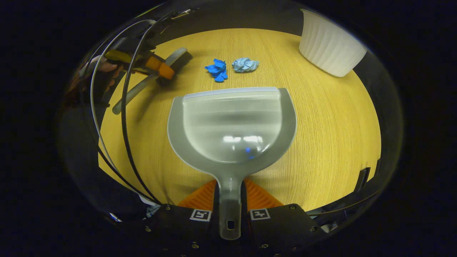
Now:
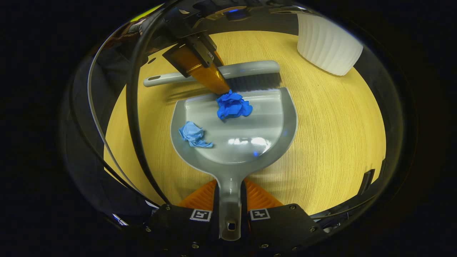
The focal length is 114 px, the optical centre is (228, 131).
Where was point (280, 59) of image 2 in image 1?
[282, 58]
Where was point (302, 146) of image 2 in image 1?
[303, 142]
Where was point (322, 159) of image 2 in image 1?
[321, 155]
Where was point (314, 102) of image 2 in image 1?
[314, 101]
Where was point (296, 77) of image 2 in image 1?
[297, 76]
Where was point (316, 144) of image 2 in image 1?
[316, 140]
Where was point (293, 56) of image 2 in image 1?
[295, 56]
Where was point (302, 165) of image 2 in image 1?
[303, 160]
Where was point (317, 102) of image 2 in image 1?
[316, 101]
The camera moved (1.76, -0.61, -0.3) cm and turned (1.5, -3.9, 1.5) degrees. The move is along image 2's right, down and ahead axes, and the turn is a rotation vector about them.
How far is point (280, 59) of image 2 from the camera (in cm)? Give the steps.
Same point in image 1: (282, 58)
Lens distortion: too large to triangulate
Depth by eye ≈ 21.7 cm
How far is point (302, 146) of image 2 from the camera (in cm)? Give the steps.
Same point in image 1: (303, 142)
Lens distortion: too large to triangulate
Depth by eye ≈ 16.0 cm
